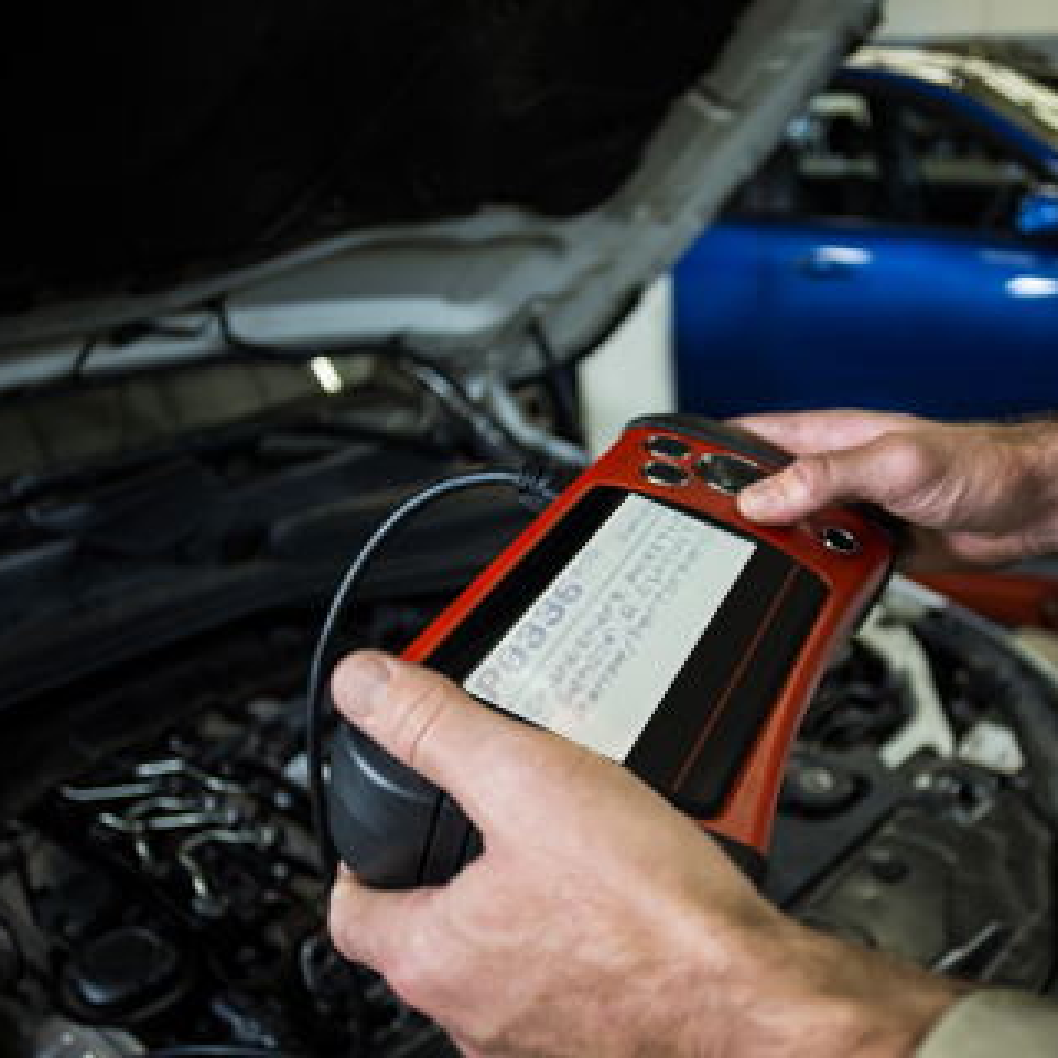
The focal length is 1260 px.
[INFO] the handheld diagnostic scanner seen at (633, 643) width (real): 12.9 centimeters
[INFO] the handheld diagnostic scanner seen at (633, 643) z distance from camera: 38.6 centimeters
